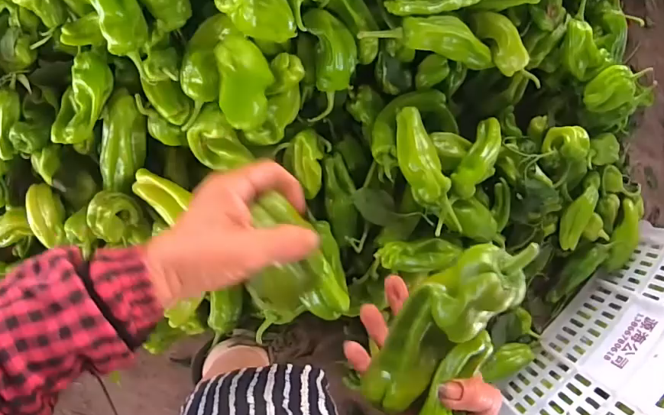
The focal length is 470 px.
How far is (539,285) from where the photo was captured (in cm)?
63.8

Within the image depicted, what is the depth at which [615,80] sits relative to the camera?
0.510 m

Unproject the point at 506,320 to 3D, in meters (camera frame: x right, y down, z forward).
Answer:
(0.242, 0.162, 0.608)

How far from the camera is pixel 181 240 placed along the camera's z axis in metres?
0.278

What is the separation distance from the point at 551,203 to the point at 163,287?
19.27 inches

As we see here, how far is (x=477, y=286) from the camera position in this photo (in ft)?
0.895

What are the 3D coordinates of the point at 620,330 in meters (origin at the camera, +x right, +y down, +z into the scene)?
(0.391, 0.183, 0.533)

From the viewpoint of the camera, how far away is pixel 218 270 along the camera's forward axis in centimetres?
27.8

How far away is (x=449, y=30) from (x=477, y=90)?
0.508 ft

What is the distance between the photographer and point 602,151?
1.864 feet

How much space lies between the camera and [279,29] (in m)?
0.422

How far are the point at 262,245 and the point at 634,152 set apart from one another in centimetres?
66.4

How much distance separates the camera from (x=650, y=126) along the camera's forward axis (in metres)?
0.646

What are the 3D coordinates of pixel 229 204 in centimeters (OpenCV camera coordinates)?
(-6.4, -0.1, 29.2)

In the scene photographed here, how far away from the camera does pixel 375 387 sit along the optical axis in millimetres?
322
